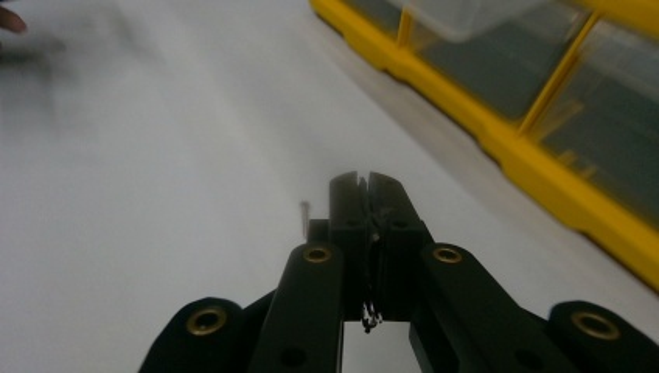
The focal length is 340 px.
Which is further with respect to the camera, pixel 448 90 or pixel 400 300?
pixel 448 90

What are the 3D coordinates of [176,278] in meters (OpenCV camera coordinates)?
(-0.087, 0.053, 0.192)

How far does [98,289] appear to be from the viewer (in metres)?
0.189

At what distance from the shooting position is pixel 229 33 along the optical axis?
0.340 m

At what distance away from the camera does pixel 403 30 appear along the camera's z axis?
0.264 m

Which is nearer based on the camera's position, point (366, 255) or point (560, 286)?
point (366, 255)

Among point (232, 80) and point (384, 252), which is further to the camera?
point (232, 80)

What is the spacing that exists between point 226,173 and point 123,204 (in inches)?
2.71

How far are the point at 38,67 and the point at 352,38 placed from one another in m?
0.290

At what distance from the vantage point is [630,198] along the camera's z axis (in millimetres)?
179

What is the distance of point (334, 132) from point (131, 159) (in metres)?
0.150

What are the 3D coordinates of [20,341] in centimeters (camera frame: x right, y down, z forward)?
(-15.8, 8.0, 17.3)

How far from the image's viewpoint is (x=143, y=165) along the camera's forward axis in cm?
24.1

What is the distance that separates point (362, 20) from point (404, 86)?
7.4 centimetres

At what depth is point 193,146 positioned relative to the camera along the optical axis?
251 millimetres

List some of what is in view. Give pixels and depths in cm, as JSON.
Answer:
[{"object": "blurred screw", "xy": [303, 210], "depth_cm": 21.7}]

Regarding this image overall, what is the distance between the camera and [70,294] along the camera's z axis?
0.187 metres

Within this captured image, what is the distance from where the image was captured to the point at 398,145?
250 millimetres
